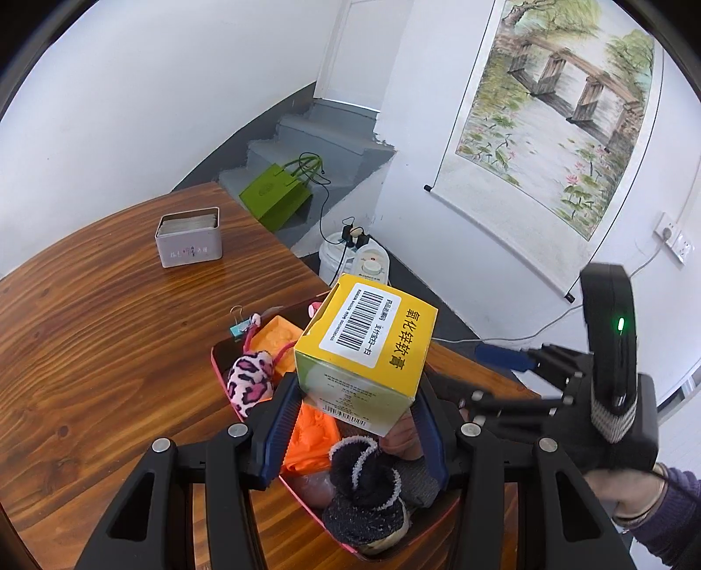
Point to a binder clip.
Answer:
(239,325)

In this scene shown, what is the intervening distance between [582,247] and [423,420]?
1004 mm

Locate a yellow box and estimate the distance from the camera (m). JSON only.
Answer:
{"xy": [373, 338], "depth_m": 0.094}

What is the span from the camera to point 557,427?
10.0 cm

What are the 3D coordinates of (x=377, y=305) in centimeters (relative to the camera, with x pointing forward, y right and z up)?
(10.3, 0.9, 0.1)

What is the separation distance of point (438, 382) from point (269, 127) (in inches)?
78.49

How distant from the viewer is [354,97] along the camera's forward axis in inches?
51.03

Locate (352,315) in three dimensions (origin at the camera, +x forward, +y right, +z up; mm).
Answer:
(98, -1, -3)

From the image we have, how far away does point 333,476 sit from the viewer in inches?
5.63

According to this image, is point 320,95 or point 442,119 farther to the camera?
point 320,95

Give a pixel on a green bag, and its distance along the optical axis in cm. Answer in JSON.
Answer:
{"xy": [276, 197], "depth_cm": 104.1}

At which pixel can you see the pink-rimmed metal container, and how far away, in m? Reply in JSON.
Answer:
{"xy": [218, 366], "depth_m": 0.221}

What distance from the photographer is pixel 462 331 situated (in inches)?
47.50

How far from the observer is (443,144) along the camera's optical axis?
0.971 metres

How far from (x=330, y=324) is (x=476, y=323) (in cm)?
122.2

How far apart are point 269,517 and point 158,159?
188.2cm

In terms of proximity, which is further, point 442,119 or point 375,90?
point 375,90

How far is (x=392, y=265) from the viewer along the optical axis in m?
1.462

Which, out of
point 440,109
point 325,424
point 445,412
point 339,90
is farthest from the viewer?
point 339,90

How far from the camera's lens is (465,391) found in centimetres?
16.2

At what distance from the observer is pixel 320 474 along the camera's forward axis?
7.53 inches

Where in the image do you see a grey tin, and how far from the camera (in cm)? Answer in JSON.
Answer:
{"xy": [189, 239], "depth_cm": 34.6}
